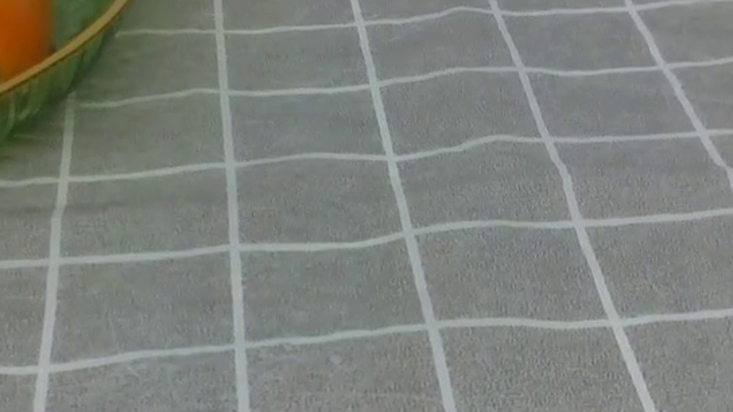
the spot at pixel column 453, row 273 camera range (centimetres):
32.1
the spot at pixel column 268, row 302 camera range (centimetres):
31.3
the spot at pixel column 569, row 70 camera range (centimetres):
40.0
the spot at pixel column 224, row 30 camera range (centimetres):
42.2
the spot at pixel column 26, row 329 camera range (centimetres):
30.4
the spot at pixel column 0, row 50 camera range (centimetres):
35.3
